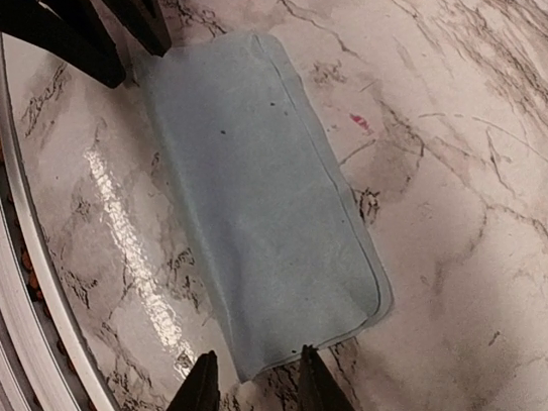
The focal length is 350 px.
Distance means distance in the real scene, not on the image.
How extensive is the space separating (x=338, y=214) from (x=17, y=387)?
6.62 inches

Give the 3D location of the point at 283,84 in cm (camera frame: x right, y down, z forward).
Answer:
(0.4, -5.2, 14.3)

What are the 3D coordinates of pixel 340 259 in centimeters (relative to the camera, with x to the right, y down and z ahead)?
(2.5, 2.0, 12.9)

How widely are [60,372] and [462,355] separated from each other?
173 millimetres

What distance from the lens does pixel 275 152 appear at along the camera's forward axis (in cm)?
13.8

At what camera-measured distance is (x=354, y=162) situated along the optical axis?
13.9 cm

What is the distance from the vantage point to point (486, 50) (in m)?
0.154

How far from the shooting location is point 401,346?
12.4 cm

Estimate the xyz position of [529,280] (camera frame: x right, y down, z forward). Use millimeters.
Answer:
(119, 35, 130)

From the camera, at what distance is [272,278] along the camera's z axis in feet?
0.422

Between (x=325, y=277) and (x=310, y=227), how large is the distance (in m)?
0.020

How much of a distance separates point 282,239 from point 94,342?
0.288 feet

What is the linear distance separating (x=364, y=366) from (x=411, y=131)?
0.325ft

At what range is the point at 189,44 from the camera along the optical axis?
0.150m

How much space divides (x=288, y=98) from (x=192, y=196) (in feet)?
0.187

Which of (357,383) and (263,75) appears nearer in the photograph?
(357,383)

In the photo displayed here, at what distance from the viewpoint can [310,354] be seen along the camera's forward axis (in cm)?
9.0

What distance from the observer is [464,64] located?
151 mm

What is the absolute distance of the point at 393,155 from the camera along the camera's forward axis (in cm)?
14.0
